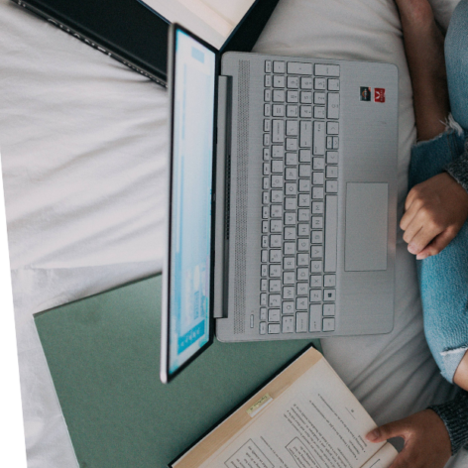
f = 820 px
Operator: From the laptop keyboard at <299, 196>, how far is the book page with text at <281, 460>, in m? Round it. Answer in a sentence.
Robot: I'd say 0.34 metres.
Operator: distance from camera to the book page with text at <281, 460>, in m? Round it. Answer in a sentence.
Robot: The book page with text at <281, 460> sits about 1.03 metres away.
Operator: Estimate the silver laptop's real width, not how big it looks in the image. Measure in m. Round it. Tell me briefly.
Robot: roughly 0.35 metres
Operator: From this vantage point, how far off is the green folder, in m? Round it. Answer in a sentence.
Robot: The green folder sits about 1.04 metres away.
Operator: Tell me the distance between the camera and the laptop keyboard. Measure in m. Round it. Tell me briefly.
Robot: Depth: 1.02 metres.
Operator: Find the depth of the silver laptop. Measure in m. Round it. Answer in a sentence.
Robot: The silver laptop sits about 1.01 metres away.
